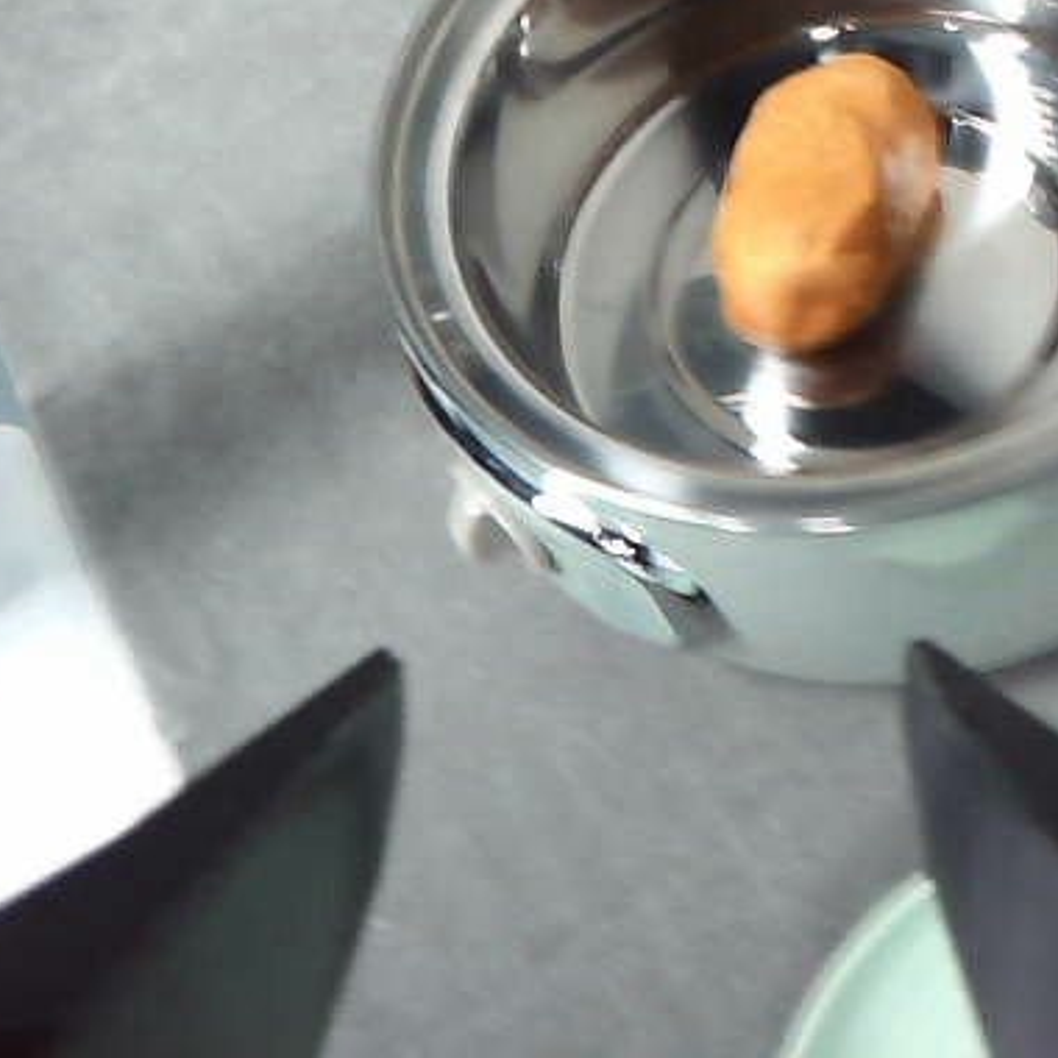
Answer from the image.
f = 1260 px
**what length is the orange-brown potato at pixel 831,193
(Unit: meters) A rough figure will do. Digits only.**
0.09

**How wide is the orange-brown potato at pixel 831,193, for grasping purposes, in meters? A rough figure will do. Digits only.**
0.06

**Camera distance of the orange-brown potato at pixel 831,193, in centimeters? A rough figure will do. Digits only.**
34

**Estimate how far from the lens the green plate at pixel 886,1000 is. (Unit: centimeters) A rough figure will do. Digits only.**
33

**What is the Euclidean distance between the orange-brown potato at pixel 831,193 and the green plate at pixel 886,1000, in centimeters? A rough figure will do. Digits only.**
21

